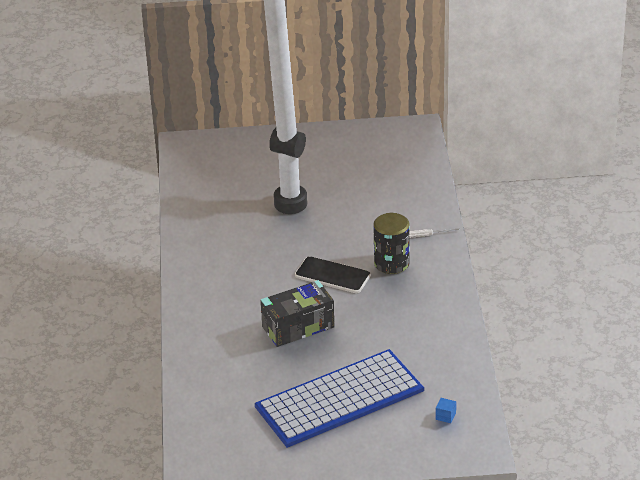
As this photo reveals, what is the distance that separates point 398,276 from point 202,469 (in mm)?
666

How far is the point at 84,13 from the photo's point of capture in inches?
238.77

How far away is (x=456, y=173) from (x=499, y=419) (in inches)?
68.18

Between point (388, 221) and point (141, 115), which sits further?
point (141, 115)

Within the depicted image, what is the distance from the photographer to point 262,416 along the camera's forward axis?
3.635 m

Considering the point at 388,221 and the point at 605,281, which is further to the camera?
the point at 605,281

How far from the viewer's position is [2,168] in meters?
5.421

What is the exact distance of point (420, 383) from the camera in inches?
144.84

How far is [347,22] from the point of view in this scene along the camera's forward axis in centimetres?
424.4

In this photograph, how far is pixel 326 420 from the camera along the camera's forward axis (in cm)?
360.2

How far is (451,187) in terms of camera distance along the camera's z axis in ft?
13.747

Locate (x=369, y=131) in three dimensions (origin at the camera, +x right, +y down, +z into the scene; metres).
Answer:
(0.113, -0.248, 4.366)

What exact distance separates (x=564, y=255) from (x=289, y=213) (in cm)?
116.0

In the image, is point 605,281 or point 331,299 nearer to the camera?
point 331,299

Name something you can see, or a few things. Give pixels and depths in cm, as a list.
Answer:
- keyboard (338, 397): 365.0 cm
- phone (333, 274): 395.4 cm

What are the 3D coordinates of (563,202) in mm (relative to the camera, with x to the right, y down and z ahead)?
(665, -102, 5218)

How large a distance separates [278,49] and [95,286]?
52.72 inches

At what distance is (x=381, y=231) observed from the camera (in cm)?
390.0
